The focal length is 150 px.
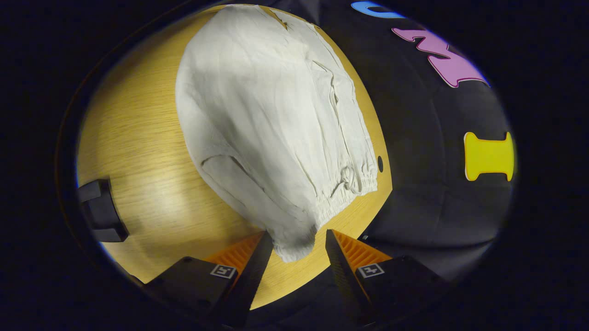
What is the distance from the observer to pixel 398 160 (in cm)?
43.4

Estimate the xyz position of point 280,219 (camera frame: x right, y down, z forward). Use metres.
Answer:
(-0.014, 0.054, 0.133)

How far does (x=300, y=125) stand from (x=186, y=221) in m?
0.165

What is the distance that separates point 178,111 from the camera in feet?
0.271

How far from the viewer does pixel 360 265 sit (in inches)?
2.62

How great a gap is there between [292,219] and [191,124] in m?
0.136

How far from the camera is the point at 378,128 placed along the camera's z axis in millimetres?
424

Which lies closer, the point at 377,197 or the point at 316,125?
the point at 316,125

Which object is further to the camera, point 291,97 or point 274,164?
point 291,97

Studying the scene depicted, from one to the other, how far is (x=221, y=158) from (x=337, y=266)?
0.428 ft

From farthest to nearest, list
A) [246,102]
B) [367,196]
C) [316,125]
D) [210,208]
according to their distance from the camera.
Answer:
1. [367,196]
2. [316,125]
3. [246,102]
4. [210,208]

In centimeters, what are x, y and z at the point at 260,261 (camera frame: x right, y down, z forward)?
(-2.6, 7.9, 8.7)

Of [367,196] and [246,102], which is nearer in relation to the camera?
[246,102]

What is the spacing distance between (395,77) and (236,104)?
0.540m

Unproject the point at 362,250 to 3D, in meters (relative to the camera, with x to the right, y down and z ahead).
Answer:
(0.051, 0.070, 0.087)

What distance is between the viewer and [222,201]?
111 mm

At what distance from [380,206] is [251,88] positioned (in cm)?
42.7

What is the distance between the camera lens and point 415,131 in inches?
13.58

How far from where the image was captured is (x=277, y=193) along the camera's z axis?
14.1 cm

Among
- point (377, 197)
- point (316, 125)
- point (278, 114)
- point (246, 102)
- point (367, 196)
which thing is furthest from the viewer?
point (377, 197)

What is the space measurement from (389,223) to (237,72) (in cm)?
64.5

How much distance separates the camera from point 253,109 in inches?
5.24

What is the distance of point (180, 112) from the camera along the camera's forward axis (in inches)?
3.29
